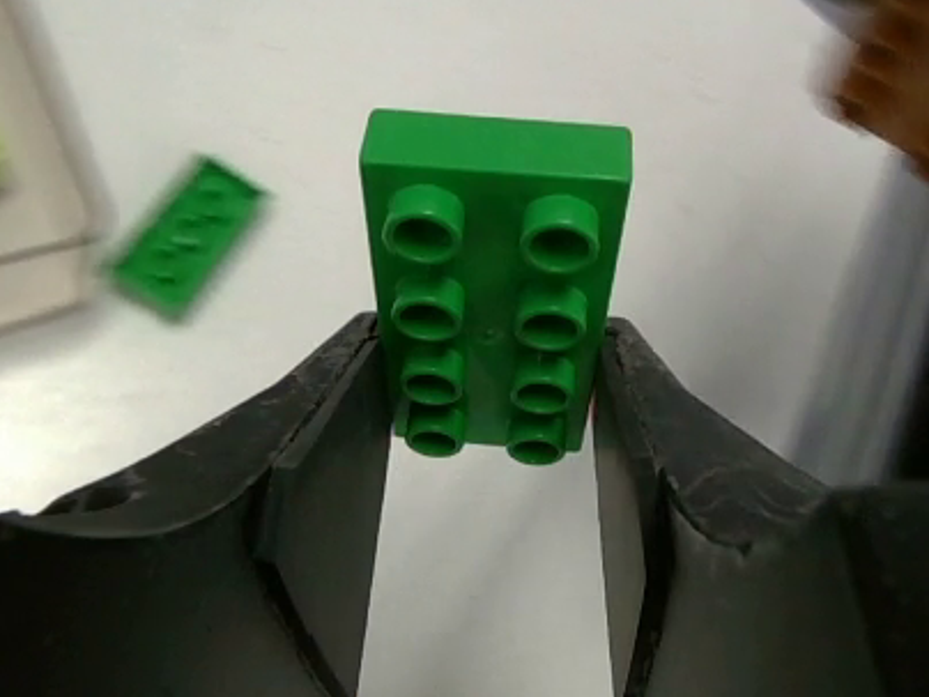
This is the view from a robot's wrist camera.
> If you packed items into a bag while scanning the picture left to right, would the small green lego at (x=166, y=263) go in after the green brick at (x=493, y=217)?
No
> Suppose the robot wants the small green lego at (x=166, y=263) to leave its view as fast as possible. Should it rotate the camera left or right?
Right
